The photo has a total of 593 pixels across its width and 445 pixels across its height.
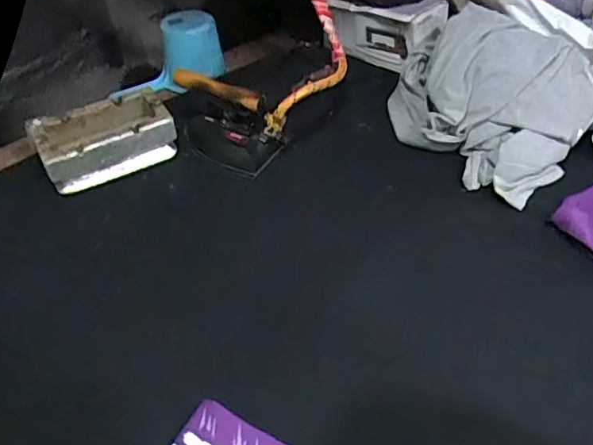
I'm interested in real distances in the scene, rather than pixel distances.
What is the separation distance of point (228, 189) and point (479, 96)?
43.4 cm

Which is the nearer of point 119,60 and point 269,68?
point 269,68

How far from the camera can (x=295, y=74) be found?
1270 millimetres

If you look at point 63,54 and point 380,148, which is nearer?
point 380,148

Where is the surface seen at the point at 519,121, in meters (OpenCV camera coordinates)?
(0.349, -0.158, 0.890)

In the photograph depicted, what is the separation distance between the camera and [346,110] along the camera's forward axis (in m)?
1.02

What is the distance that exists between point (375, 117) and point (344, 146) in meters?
0.09

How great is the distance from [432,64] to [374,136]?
163 millimetres

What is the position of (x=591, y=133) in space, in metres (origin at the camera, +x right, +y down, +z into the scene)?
(0.481, -0.145, 0.925)

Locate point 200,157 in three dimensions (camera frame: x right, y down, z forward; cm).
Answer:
(-16.4, -11.1, 97.8)

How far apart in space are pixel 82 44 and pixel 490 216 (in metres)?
1.08

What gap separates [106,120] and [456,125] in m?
0.59

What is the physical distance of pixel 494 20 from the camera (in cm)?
95.0

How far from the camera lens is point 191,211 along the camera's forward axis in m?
0.96

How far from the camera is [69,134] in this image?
0.96 meters

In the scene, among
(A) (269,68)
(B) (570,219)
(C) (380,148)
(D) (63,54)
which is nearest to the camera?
(B) (570,219)

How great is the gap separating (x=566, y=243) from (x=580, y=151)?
0.20 meters

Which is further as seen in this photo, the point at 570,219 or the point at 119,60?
the point at 119,60

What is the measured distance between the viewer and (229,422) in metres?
0.62

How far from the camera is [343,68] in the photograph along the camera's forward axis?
39.24 inches

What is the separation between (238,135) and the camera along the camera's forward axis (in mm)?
969

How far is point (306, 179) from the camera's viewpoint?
3.165 ft

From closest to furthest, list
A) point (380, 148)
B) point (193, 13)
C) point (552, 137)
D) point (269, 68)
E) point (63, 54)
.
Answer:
1. point (552, 137)
2. point (380, 148)
3. point (193, 13)
4. point (269, 68)
5. point (63, 54)
